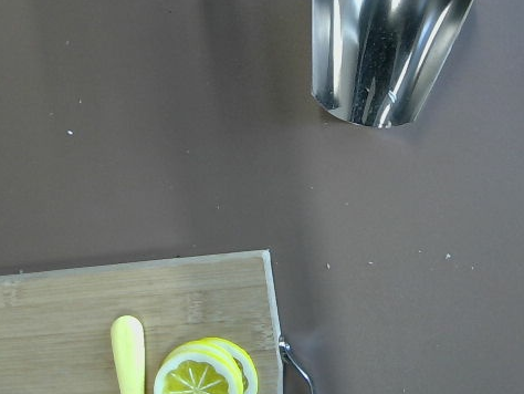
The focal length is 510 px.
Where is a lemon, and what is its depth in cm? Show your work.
Pixel: (198, 379)
Edges: (156, 377), (241, 377)
Span in the image = 241 − 156 = 85 px
Actual span ≈ 5.7 cm
Distance from the camera = focal length × actual span ÷ span in the image = 510 × 5.7 ÷ 85 = 34.2 cm
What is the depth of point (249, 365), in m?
0.340
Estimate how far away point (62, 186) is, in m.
0.367
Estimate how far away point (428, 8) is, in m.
0.307
